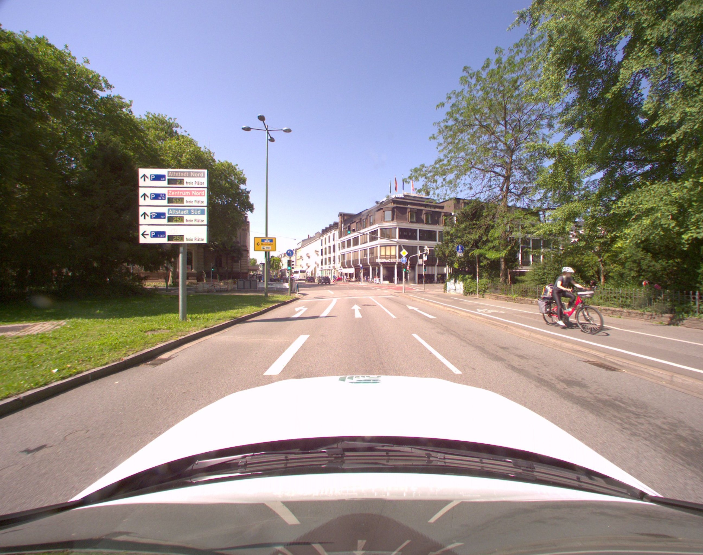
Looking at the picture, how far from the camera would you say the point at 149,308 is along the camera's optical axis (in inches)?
433

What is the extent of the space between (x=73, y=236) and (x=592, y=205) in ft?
72.5

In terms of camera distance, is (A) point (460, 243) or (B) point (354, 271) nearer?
(A) point (460, 243)

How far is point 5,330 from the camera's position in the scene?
6.20m

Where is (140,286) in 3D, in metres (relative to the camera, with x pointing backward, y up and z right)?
(-17.14, -0.67, -14.10)

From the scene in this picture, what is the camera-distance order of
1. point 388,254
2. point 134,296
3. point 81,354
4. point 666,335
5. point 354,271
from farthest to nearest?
point 354,271 → point 388,254 → point 134,296 → point 666,335 → point 81,354

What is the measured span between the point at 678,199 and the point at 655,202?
0.45 m

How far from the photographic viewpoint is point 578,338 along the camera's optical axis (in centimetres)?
615

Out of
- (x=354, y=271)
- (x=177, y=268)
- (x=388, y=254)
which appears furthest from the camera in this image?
(x=354, y=271)

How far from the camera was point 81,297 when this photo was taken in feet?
43.3

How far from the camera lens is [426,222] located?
2248 inches

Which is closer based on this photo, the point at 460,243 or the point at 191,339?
the point at 191,339

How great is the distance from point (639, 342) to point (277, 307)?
13.8 metres

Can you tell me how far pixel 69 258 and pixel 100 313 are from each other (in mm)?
4375

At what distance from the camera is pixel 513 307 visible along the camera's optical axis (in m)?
12.6

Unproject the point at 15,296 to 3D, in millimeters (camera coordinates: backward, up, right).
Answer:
(-13232, -1006, -17143)

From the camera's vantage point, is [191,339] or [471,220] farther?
[471,220]

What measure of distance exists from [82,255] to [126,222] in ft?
7.56

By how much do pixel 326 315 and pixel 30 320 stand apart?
28.7 feet

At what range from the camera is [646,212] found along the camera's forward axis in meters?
6.53

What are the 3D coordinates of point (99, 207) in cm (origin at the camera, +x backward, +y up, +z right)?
(-1369, 350, -1339)

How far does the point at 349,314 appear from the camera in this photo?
1091 cm

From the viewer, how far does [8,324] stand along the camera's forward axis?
6841 millimetres
